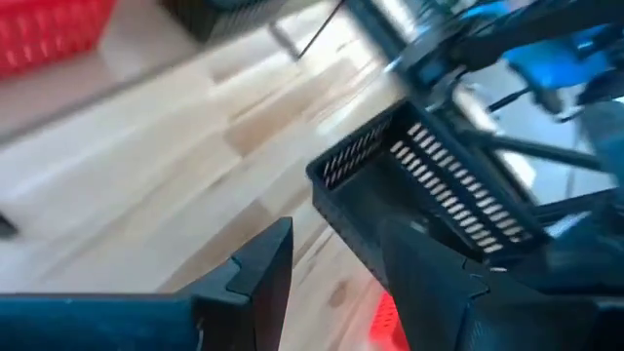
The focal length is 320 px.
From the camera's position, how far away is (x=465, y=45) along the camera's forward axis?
527 mm

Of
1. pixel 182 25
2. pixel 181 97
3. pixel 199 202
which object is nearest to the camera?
pixel 182 25

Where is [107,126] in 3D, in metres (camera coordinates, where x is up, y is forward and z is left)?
(0.052, 0.314, 0.207)

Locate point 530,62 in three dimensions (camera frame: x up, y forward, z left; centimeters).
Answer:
(61.7, 166.7, -115.6)

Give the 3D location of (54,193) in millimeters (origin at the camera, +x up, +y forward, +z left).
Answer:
(-13, 273, 228)

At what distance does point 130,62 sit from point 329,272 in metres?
0.30

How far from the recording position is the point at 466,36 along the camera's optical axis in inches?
20.70

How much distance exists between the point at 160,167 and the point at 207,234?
3.35 inches

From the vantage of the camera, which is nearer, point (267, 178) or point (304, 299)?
point (304, 299)

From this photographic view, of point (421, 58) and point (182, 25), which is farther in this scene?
point (421, 58)

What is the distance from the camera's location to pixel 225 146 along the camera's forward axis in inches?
14.67

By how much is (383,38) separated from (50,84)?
1.848ft

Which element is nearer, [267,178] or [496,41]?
[267,178]

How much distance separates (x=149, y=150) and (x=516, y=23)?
54.5cm

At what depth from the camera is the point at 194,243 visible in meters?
0.32

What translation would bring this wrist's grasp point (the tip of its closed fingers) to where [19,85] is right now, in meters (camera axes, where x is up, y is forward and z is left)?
(0.067, 0.050, 0.160)

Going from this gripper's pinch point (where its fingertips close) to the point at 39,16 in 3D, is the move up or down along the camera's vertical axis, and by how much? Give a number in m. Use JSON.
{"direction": "up", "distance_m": 0.088}

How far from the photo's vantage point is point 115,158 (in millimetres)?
308

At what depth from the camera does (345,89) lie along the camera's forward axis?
1.697ft

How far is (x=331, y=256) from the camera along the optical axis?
0.39 meters

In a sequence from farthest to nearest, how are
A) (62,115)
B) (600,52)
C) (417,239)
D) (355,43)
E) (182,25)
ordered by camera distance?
(600,52) > (355,43) > (182,25) > (62,115) > (417,239)

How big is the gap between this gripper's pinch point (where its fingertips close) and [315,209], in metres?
0.30

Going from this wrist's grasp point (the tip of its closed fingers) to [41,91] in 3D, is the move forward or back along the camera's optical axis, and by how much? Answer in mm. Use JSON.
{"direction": "forward", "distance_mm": 55}

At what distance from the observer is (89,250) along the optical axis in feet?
0.89

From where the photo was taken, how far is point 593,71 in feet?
4.78

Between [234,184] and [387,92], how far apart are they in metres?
0.35
